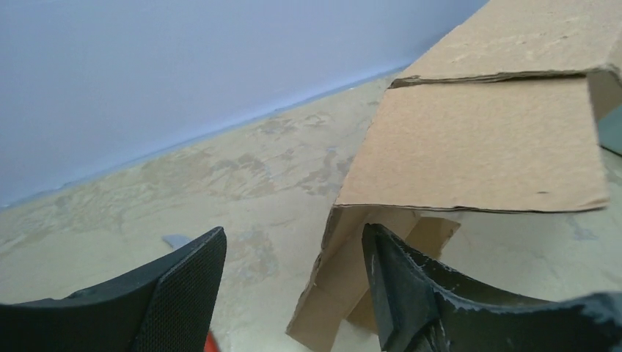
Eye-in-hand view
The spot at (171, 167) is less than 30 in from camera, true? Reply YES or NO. YES
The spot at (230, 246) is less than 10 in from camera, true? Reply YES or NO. NO
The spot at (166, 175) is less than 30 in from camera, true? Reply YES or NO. YES
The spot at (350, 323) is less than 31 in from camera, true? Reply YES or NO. YES
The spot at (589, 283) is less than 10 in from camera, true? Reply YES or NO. NO
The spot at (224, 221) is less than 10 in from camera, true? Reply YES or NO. NO
